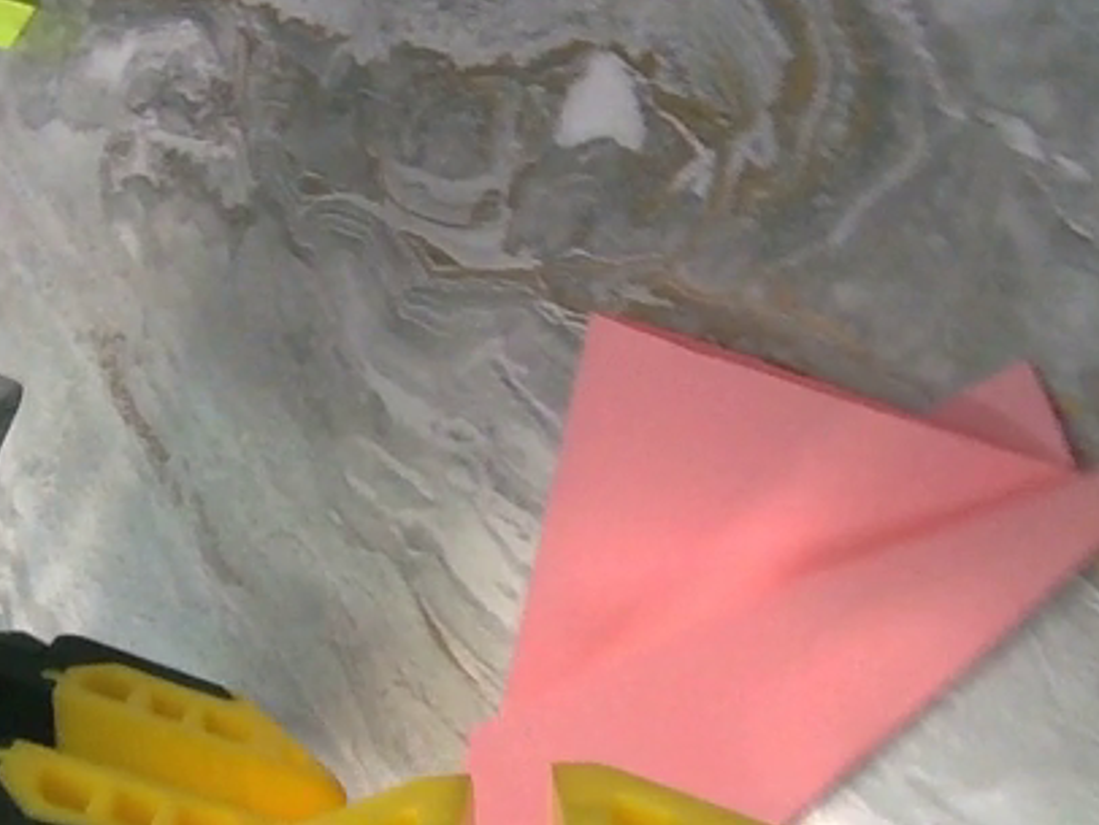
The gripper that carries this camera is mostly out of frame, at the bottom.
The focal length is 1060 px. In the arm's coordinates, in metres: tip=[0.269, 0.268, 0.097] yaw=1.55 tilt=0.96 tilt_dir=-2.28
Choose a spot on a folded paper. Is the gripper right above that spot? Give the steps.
Folded paper: at (797, 585)
Going straight down, the gripper lands at: (938, 707)
Gap right in the picture ≈ -0.021 m
Gap up in the picture ≈ 0.017 m
Picture right, in the arm's axes = (cos(yaw), sin(yaw)) = (cos(1.55), sin(1.55)) = (0.021, 1.000)
Picture up, in the arm's axes = (-sin(yaw), cos(yaw)) = (-1.000, 0.021)
Move = gap right × picture right + gap up × picture up = -0.021 × (0.021, 1.000) + 0.017 × (-1.000, 0.021) = (-0.017, -0.021) m
New position = tip + move = (0.269, 0.268) + (-0.017, -0.021) = (0.252, 0.247) m
Length of the move = √((-0.017)² + (-0.021)²) = 0.027 m
Lined up (within 0.02 m)? 0.027 ≥ 0.02, so no
